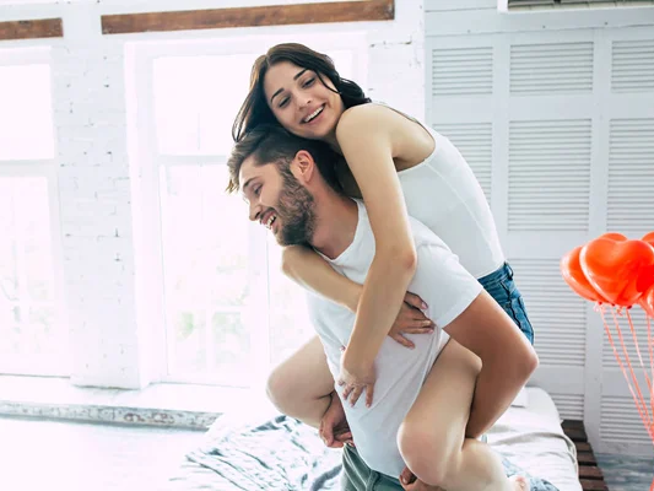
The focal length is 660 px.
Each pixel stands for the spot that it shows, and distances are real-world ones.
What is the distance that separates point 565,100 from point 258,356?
2405 millimetres

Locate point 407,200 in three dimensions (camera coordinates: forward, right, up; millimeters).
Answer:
(1398, 172, 95)

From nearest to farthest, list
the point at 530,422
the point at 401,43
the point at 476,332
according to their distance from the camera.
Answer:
the point at 476,332 < the point at 530,422 < the point at 401,43

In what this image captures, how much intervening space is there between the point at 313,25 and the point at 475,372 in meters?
2.92

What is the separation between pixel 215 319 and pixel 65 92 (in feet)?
5.67

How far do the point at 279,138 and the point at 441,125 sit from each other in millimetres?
2358

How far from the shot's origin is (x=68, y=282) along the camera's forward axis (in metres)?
4.33

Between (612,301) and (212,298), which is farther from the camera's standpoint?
(212,298)

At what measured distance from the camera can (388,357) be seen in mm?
1290

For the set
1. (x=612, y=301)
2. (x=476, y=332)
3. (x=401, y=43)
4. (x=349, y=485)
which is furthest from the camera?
(x=401, y=43)

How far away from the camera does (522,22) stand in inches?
131

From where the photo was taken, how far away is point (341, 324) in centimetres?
135

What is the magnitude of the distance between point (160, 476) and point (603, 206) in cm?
266

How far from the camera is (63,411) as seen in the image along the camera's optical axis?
418cm

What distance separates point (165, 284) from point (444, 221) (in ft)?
10.7

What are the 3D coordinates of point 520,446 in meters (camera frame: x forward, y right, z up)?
(2.89, 0.85, -0.88)

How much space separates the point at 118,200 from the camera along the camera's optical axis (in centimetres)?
418

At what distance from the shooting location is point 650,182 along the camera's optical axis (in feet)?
11.0

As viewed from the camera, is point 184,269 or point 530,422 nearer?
point 530,422

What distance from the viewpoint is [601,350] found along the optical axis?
3490 millimetres

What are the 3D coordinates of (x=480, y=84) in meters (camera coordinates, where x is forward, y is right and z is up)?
(3.43, 0.80, 0.84)

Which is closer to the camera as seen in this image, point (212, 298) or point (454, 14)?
point (454, 14)

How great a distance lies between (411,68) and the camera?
3676 millimetres
